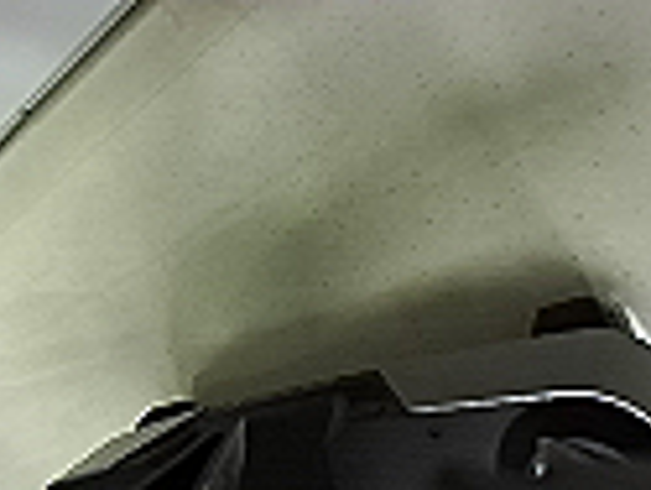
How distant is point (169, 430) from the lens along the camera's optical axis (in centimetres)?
52.5

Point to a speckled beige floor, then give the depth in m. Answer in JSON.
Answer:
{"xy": [408, 169], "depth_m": 0.623}

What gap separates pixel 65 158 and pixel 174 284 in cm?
37.3

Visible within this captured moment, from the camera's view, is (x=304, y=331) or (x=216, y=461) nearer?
(x=216, y=461)

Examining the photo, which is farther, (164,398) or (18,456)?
(18,456)

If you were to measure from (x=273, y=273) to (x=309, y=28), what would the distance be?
36.5cm

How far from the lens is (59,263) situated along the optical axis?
944 mm

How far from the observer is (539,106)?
55.2 centimetres

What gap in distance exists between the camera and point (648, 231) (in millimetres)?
503

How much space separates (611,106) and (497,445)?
410 millimetres

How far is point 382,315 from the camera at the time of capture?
63.9cm

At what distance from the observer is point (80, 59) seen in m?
0.889

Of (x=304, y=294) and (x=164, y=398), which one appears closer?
(x=304, y=294)

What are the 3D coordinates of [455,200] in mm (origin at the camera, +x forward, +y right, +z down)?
(596, 164, -56)

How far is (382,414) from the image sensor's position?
0.350 m

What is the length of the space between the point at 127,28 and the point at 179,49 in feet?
0.465

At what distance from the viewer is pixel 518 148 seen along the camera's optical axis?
563 millimetres

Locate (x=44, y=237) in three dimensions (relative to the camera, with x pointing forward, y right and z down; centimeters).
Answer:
(96.6, -58.0, -1.6)
